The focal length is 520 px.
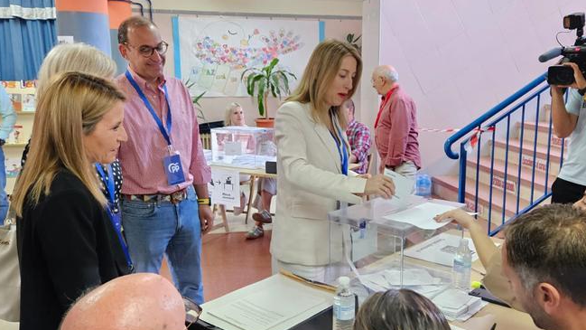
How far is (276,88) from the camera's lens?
852cm

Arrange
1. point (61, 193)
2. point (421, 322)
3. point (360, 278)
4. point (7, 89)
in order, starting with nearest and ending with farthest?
point (421, 322)
point (61, 193)
point (360, 278)
point (7, 89)

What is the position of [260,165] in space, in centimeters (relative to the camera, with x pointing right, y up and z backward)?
(-27, -1, -435)

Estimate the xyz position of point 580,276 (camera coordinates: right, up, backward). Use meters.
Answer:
(0.59, -0.23, -1.01)

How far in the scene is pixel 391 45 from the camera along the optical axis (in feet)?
18.3

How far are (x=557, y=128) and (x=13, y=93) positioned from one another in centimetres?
584

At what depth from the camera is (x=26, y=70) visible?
6.97 metres

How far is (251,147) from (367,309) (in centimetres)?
394

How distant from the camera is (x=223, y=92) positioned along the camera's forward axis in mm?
8661

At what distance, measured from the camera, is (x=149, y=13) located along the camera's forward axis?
821 cm

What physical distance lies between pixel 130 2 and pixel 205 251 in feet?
16.1

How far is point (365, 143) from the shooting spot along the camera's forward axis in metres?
4.32

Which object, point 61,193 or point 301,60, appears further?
point 301,60

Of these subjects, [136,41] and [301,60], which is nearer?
[136,41]

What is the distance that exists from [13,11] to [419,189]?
17.7 feet

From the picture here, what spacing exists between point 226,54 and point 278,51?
0.87 metres

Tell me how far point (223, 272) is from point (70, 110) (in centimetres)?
281

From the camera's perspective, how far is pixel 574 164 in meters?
2.51

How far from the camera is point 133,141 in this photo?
2.07 metres

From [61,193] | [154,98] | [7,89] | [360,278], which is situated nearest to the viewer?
[61,193]

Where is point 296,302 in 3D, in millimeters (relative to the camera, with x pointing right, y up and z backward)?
(12, -408, -1540)

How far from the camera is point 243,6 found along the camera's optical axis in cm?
856

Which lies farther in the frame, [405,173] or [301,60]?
[301,60]
